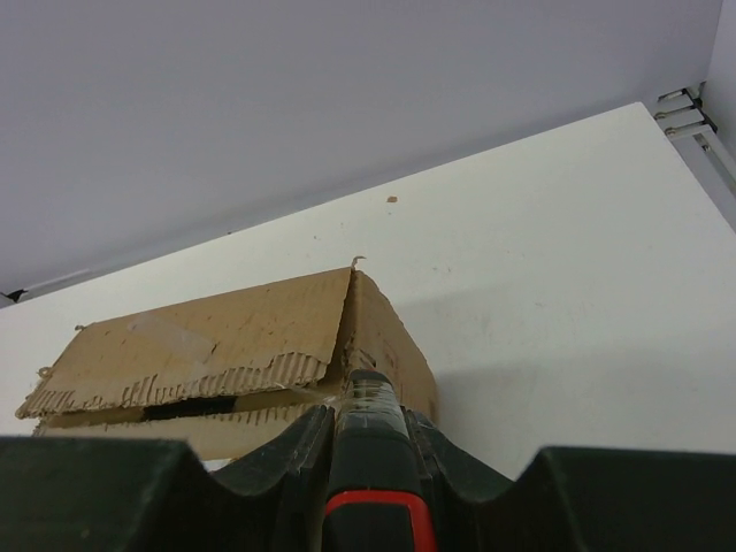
Input: For the log: distance between pixel [439, 259] and pixel [211, 227]? Answer in centimetres. Roughly is fine.
Output: around 40 centimetres
Input: For the log: distance between pixel [311, 220] and pixel [61, 73]? Answer in centimetres. Roughly is fine.
Output: around 34 centimetres
Input: For the log: distance between pixel [18, 400] and pixel [245, 96]? Answer in centimetres. Roughly is fine.
Output: around 55 centimetres
Input: Check which of pixel [245, 96] and pixel [211, 227] is farther from the camera.
Output: pixel [211, 227]
Input: How far away from the viewer does pixel [61, 73] sit? Answer in centimetres. Roughly is fine.
Output: around 52 centimetres
Input: Ranking pixel [439, 259] and pixel [311, 220] by distance from the camera, which comes out farther?
Output: pixel [311, 220]
Input: Tell me how far into the scene pixel [18, 400] sits, measured from the camera. Answer in centimetres. Roughly is fine.
Output: around 66 centimetres
